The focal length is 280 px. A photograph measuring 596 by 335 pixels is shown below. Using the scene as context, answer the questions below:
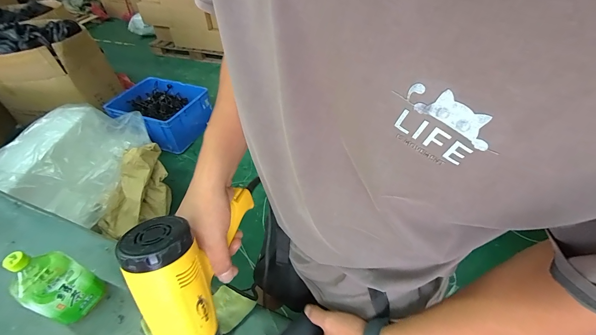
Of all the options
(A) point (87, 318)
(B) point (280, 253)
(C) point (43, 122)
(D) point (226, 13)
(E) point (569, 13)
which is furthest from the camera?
(C) point (43, 122)

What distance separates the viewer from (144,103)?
81.23 inches

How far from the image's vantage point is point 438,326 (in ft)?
1.029

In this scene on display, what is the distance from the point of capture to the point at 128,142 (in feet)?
5.632

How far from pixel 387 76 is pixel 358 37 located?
28 millimetres

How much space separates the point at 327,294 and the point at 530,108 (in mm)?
397

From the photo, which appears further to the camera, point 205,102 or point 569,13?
point 205,102

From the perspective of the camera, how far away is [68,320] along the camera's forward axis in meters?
0.568

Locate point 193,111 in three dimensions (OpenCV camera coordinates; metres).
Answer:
(-0.738, -0.391, 1.943)

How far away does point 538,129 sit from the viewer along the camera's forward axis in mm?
135

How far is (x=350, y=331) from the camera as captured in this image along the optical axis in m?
0.382

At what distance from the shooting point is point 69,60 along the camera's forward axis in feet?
5.617

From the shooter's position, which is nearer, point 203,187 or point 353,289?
point 203,187

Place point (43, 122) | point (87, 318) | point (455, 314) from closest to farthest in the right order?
point (455, 314) → point (87, 318) → point (43, 122)

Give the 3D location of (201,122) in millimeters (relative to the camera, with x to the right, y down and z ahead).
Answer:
(-704, -327, 2011)

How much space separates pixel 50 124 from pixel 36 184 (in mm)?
415

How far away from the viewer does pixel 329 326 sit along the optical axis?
1.333 feet

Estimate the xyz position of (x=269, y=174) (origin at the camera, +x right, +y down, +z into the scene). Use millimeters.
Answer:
(-35, 9, 331)

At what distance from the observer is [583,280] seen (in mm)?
205

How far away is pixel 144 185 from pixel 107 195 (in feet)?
0.637

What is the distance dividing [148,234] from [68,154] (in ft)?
5.612

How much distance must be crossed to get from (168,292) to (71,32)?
221.3 centimetres

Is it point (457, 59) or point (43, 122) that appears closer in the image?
point (457, 59)
